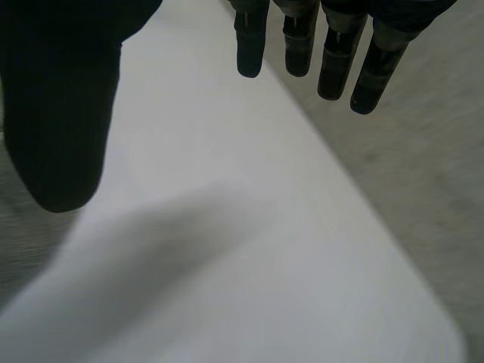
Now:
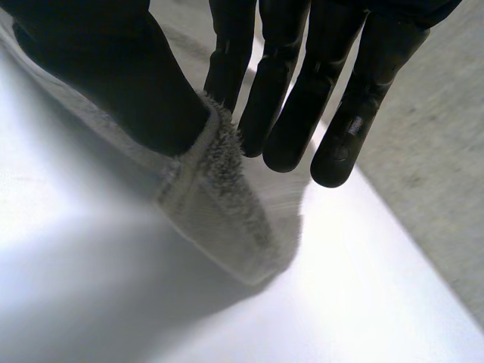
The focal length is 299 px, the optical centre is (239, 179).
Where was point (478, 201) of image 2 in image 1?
[418, 174]
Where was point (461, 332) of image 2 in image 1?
[397, 273]
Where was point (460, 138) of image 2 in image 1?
[407, 123]
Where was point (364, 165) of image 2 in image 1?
[331, 142]
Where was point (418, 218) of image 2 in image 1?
[373, 187]
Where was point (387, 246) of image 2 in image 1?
[346, 213]
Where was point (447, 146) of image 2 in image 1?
[397, 129]
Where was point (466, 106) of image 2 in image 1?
[412, 95]
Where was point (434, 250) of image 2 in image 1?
[384, 212]
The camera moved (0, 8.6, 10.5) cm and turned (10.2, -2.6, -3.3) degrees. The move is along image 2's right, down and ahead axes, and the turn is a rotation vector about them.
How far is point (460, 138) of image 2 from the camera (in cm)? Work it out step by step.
In image 1: (407, 123)
Lens distortion: small
Corrected for the turn = (407, 123) rotated by (-10.2, 2.6, 3.3) degrees = (424, 186)
Parallax in y = 186 - 138 = 48 px
Pixels from centre = 186 - 179 = 7 px
Depth = (focal length * move down - pixels from centre * move ahead) / parallax = (299 * 8.6 - 7 * 10.5) / 48 = (2571.4 - 73.5) / 48 = 2497.9 / 48 = 52.0 cm
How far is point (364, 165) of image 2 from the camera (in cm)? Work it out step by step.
In image 1: (331, 142)
Lens distortion: small
Corrected for the turn = (331, 142) rotated by (-10.2, 2.6, 3.3) degrees = (346, 201)
Parallax in y = 201 - 165 = 36 px
Pixels from centre = 201 - 179 = 22 px
Depth = (focal length * move down - pixels from centre * move ahead) / parallax = (299 * 8.6 - 22 * 10.5) / 36 = (2571.4 - 231) / 36 = 2340.4 / 36 = 65.0 cm
